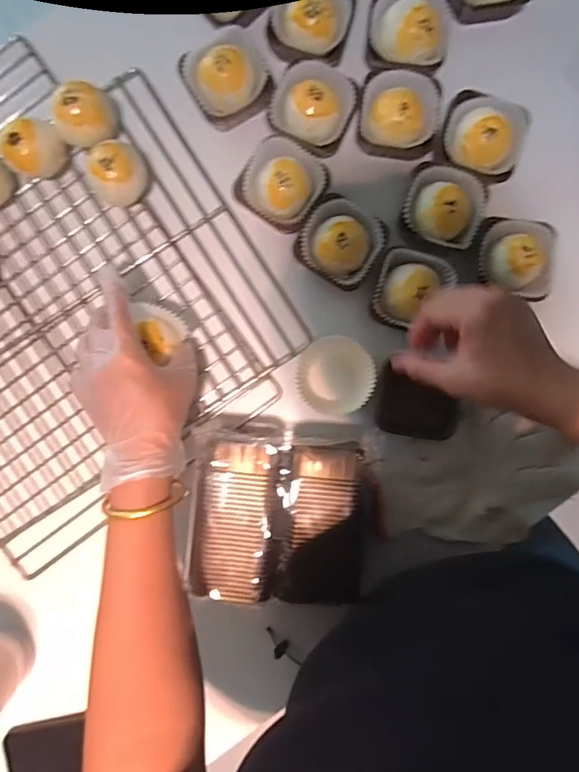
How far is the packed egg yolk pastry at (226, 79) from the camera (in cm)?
46.0
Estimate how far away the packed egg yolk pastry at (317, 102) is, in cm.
45.4
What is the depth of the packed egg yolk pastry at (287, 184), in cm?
46.5
